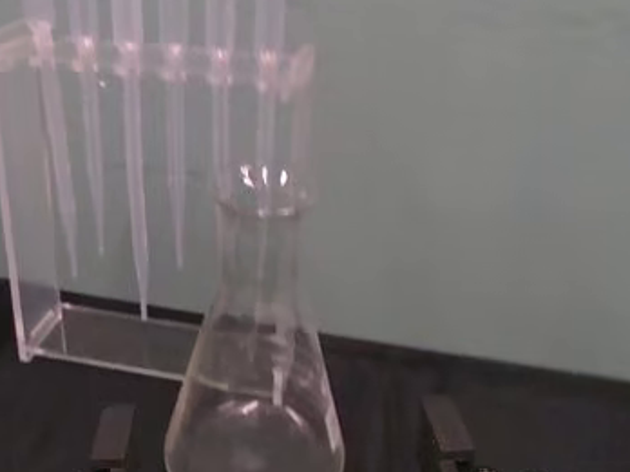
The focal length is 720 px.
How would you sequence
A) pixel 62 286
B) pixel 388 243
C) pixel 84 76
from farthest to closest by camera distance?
1. pixel 388 243
2. pixel 62 286
3. pixel 84 76

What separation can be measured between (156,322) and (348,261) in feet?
1.030

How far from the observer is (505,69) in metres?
0.608

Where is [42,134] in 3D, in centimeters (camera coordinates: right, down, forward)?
(-15.1, -5.6, 37.9)

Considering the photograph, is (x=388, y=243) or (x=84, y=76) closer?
(x=84, y=76)

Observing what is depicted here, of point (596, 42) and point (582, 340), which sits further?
point (582, 340)

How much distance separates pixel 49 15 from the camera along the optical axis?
0.336 m

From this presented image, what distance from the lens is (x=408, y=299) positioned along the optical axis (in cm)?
72.6

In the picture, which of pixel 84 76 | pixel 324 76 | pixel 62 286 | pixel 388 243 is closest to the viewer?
pixel 84 76

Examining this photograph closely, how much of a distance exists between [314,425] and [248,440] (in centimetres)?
3.0

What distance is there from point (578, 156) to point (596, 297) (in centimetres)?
14.1

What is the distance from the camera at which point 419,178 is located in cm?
66.5

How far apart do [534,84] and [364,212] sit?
19.0 centimetres

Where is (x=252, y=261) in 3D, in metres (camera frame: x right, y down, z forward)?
(-0.025, 0.010, 0.287)

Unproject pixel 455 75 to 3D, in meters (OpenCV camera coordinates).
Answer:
(0.119, -0.139, 0.617)

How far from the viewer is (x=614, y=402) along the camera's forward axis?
416 millimetres

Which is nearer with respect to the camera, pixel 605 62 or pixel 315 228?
pixel 605 62

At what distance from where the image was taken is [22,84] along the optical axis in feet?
1.147

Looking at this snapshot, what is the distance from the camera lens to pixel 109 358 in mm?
404

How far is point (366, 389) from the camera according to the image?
40.9cm

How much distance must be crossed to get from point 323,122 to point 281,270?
0.385m

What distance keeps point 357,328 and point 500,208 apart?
0.633ft

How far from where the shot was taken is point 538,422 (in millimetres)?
399
